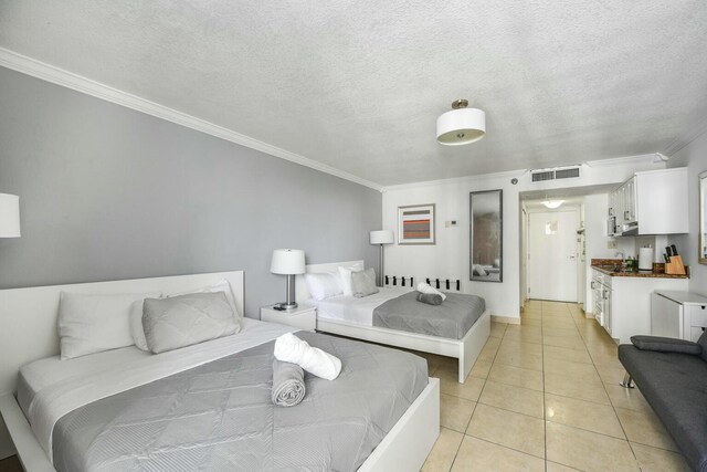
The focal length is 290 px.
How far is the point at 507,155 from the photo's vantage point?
12.7 feet

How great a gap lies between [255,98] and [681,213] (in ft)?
15.5

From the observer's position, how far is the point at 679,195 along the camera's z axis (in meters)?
3.37

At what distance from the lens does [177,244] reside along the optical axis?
8.67ft

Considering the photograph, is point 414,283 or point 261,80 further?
point 414,283

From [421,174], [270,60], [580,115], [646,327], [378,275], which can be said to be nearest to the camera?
[270,60]

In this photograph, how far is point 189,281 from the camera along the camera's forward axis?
2.65 meters

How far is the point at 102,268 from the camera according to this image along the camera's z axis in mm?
2203

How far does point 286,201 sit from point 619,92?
335 cm

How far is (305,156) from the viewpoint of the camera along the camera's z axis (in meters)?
3.92

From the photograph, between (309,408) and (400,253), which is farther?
(400,253)

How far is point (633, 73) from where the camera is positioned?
79.2 inches

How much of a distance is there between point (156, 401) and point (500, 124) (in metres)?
3.37

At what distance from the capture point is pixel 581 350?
3648 millimetres

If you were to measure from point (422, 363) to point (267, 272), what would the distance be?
85.9 inches

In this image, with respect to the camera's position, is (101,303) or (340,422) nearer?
(340,422)

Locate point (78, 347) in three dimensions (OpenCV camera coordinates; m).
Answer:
(-1.73, 0.70, 1.85)

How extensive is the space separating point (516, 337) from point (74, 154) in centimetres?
518

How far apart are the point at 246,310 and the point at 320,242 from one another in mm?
1514

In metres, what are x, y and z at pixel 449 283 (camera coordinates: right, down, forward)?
(1.74, 0.86, 5.34)

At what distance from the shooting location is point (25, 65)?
1882 millimetres

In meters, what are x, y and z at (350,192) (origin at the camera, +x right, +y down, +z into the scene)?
(-0.05, -0.75, 5.10)

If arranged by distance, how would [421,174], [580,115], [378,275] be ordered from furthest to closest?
[378,275]
[421,174]
[580,115]
